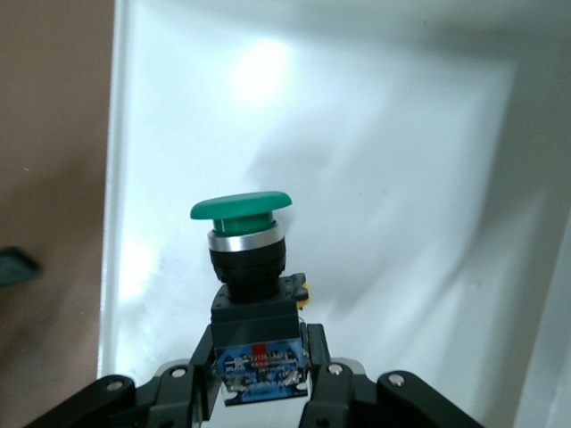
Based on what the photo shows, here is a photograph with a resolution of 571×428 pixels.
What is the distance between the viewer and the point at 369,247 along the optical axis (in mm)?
210

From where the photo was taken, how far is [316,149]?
0.655ft

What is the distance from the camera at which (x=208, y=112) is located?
0.647 feet

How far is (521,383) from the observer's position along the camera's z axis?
0.713 ft

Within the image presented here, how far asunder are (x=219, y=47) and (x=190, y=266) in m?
0.13

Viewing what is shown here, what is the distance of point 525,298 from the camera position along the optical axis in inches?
8.16

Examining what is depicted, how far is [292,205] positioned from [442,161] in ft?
0.30

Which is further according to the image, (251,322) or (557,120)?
(557,120)

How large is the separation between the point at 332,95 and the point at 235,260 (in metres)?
0.12

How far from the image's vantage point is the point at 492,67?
0.619 feet

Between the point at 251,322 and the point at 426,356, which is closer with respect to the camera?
the point at 251,322

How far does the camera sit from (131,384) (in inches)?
4.27

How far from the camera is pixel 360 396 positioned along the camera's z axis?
107mm

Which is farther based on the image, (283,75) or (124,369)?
(124,369)

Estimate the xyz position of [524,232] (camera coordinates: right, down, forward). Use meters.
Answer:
(0.142, 0.010, 0.206)

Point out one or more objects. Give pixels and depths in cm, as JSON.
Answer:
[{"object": "button", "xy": [252, 303], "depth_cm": 12.8}]

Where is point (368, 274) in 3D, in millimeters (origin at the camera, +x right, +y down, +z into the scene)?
(50, 36, 213)

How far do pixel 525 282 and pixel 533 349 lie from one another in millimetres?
43
